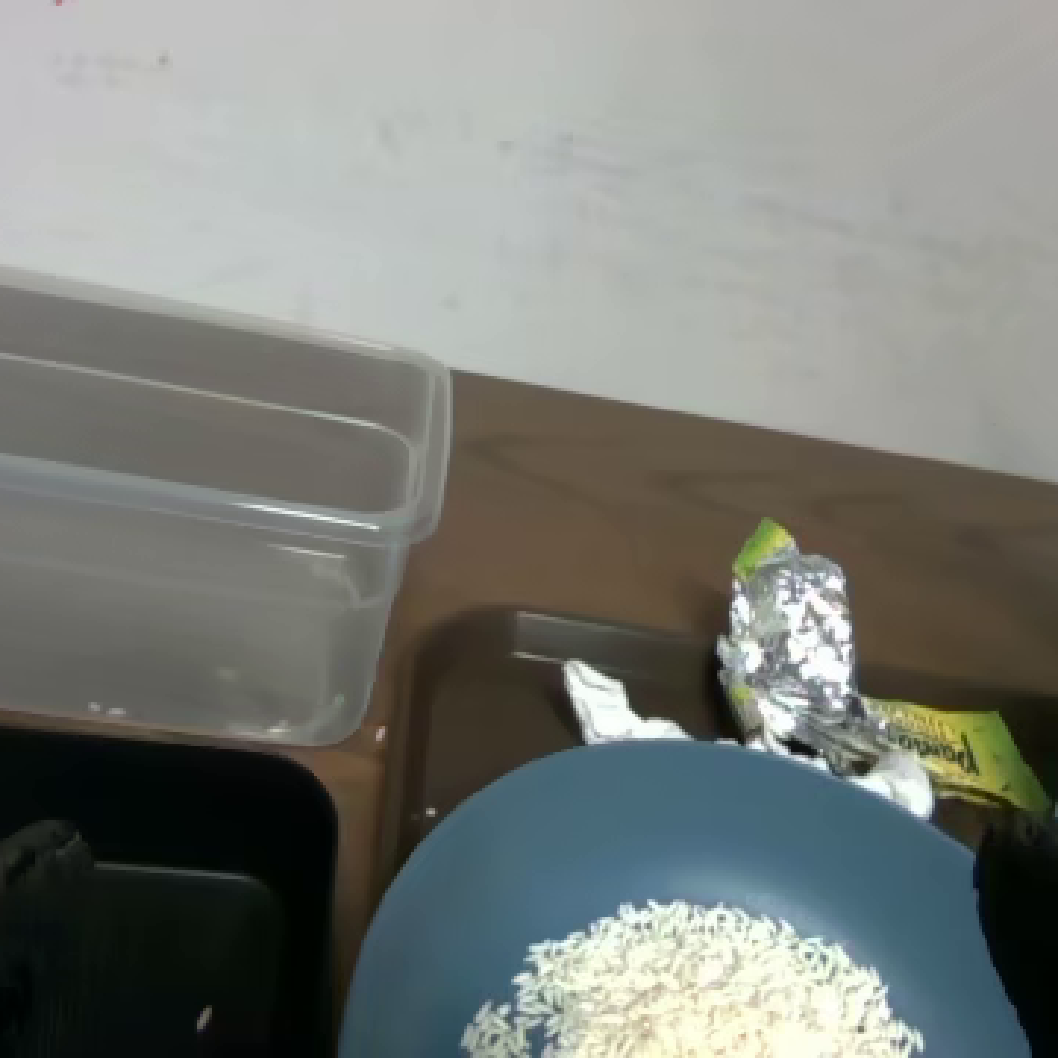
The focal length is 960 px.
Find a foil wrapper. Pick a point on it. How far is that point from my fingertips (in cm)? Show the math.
Where the fingertips would meet: pixel (525, 869), depth ~ 9.5 cm
Foil wrapper: pixel (792, 656), depth ~ 36.4 cm
Forward = object depth - fingertip depth = 36.4 - 9.5 = 26.9 cm
Right of the fingertips ~ 9.9 cm
Down from the fingertips ~ 1.4 cm
Distance = sqrt(forward**2 + right**2 + down**2) = sqrt(26.9**2 + 9.9**2 + 1.4**2) = 28.7 cm
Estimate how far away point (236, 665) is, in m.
0.298
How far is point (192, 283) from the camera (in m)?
0.575
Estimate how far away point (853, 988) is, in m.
0.275
